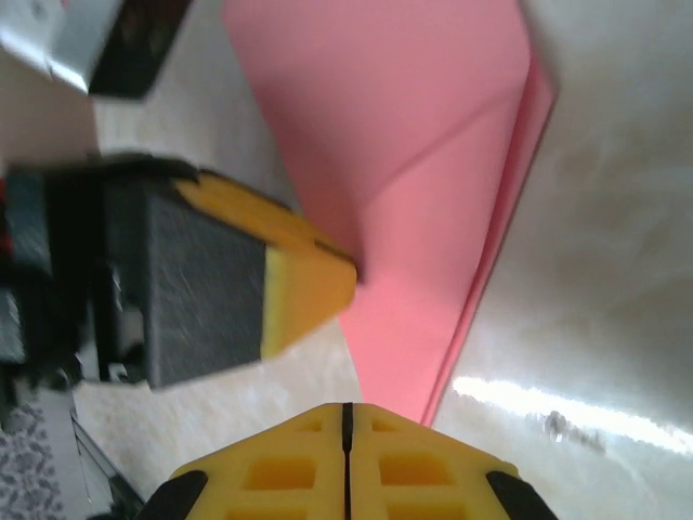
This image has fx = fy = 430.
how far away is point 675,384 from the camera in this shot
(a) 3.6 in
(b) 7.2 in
a
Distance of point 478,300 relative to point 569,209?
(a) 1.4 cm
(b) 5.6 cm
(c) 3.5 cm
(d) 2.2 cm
c
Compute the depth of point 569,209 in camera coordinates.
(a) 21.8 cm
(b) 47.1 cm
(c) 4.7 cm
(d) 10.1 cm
d
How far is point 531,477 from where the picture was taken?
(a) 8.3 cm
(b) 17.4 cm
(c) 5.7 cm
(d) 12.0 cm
d
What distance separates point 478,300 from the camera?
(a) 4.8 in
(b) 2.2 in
a
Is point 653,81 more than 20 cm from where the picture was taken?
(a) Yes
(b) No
b
